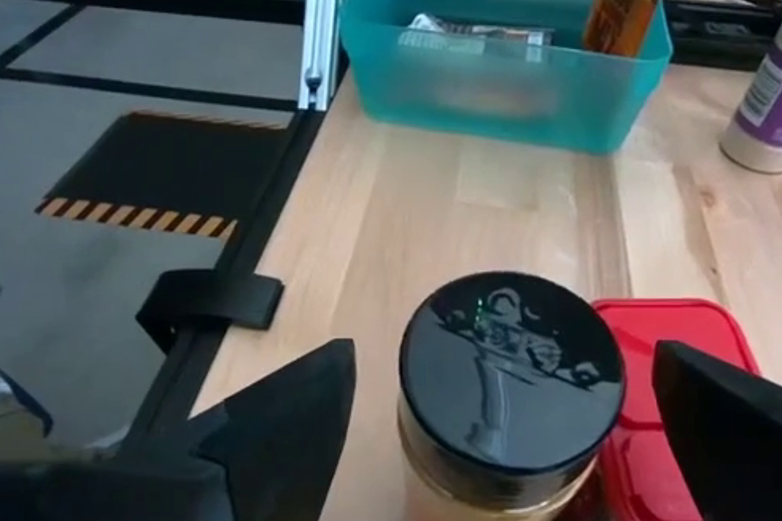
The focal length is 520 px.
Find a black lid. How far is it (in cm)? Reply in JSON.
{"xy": [511, 359], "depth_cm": 10.0}
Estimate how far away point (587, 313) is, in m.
0.11
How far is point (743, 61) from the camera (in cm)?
39.3
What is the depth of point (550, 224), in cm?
28.0
